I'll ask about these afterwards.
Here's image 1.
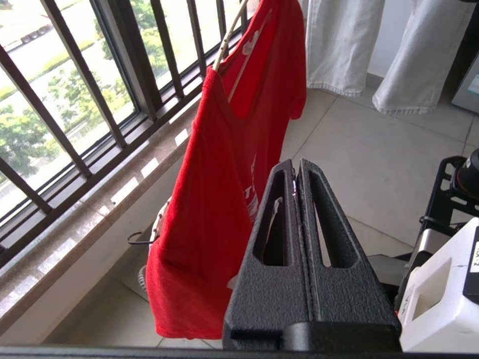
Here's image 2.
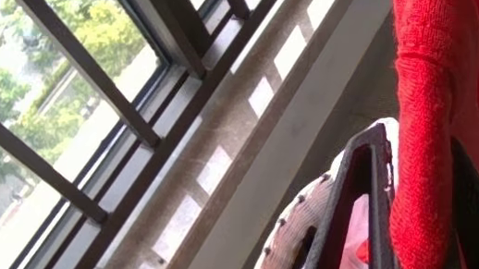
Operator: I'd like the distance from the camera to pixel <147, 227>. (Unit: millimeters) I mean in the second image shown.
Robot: 886 millimetres
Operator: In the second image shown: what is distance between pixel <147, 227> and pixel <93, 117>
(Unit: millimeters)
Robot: 187 millimetres
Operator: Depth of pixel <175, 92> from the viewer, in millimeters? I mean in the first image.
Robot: 1097 millimetres
